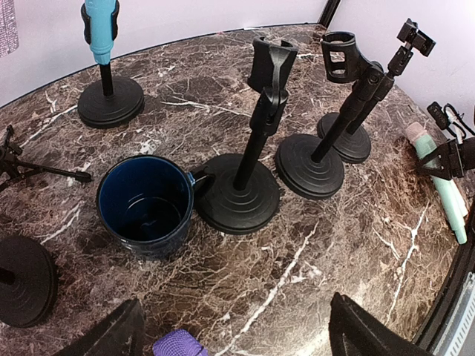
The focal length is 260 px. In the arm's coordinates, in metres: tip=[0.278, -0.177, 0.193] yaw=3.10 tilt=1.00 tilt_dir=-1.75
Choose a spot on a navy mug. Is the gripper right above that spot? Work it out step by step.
Navy mug: at (145, 193)
Where the gripper would land: (202, 319)
Offset right in the image ≈ -0.070 m
Offset up in the image ≈ 0.128 m
Image right, in the arm's axes = (cos(yaw), sin(yaw)) = (cos(3.10), sin(3.10)) = (-0.999, 0.042)
Image up, in the arm's axes = (-sin(yaw), cos(yaw)) = (-0.042, -0.999)
Move = offset right × image right + offset up × image up = -0.070 × (-0.999, 0.042) + 0.128 × (-0.042, -0.999) = (0.065, -0.131) m
Goal = tip + move = (0.278, -0.177) + (0.065, -0.131) = (0.343, -0.308) m
Distance to move = √(0.065² + (-0.131)²) = 0.146 m
Lined up (within 0.02 m)? 0.146 ≥ 0.02, so no
